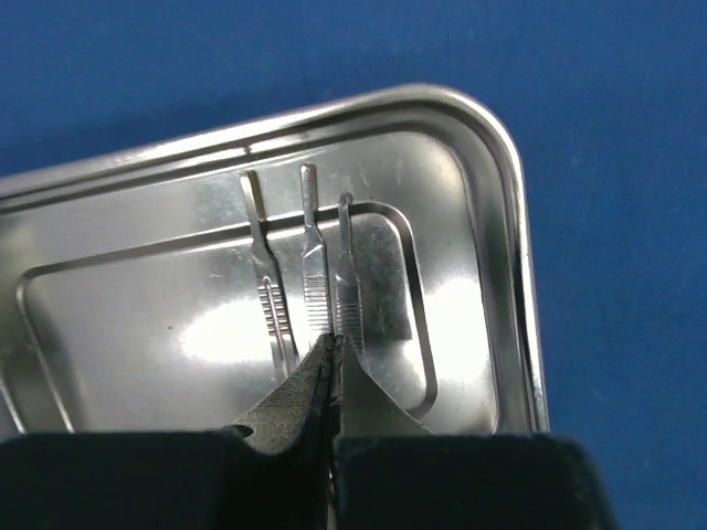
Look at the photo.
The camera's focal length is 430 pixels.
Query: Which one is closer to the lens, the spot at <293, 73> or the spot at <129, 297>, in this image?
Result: The spot at <293, 73>.
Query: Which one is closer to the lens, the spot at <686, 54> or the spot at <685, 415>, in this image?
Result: The spot at <686, 54>.
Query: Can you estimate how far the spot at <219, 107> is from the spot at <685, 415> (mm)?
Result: 220 millimeters.
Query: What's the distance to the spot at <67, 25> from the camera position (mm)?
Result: 156 millimeters.
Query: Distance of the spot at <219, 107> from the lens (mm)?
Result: 159 millimeters.
